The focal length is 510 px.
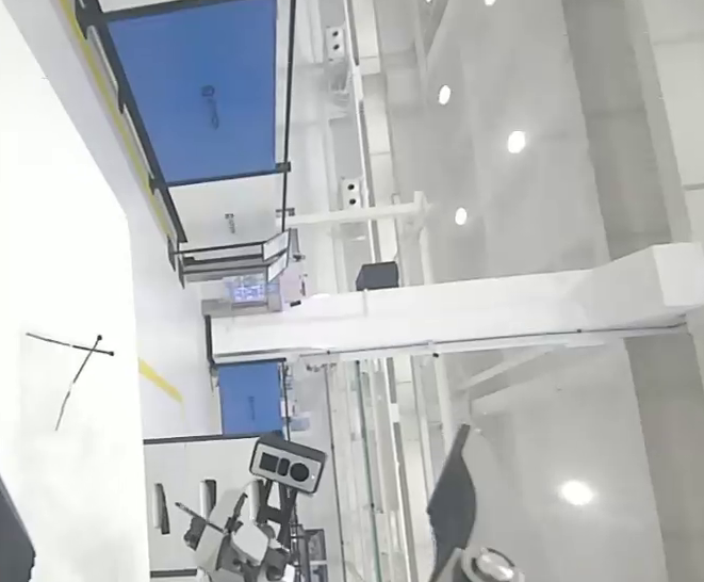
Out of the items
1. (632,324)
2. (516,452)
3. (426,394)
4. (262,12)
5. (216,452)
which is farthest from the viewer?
(426,394)

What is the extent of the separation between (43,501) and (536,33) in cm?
445.1

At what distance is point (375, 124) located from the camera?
5.375m

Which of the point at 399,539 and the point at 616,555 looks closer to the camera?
the point at 616,555

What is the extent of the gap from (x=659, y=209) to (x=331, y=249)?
98.88 inches

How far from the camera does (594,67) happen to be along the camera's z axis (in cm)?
376.2

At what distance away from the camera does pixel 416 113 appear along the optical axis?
541.6 centimetres

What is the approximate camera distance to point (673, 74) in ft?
10.535

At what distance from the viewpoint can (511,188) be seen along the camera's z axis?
4.272 m

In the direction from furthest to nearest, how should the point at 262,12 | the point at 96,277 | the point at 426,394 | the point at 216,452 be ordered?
the point at 426,394
the point at 262,12
the point at 216,452
the point at 96,277

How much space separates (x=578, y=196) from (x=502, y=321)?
3.319 feet

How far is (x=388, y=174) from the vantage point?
209.17 inches

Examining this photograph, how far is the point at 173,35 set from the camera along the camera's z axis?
7.859ft

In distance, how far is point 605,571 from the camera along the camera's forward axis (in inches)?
130.39

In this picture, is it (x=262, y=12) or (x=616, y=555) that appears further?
(x=616, y=555)

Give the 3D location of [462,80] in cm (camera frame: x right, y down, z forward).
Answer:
(84.5, -169.7, 490.3)

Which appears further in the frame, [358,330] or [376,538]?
[376,538]

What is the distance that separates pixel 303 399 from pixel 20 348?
4.574 m

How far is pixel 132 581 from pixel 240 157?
3.021 metres

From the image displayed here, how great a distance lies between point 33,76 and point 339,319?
9.561ft

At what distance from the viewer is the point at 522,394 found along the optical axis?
4168mm

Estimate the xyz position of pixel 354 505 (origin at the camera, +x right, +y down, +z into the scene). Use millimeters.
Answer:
(72, 2083, 4696)

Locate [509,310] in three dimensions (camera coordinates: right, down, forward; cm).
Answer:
(89.3, 14.2, 327.0)
